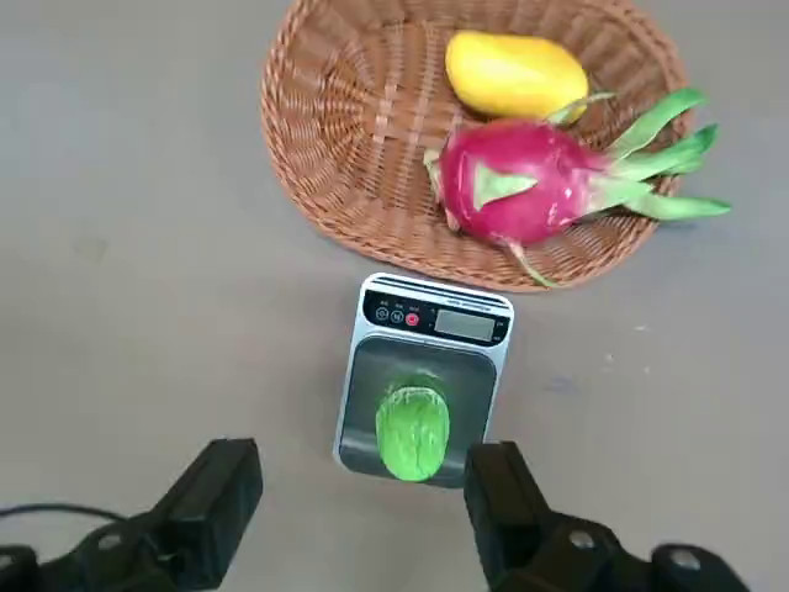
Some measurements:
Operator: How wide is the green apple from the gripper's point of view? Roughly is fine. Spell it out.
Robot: six centimetres
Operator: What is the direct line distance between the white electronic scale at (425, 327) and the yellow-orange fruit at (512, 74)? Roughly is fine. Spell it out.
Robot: twenty-three centimetres
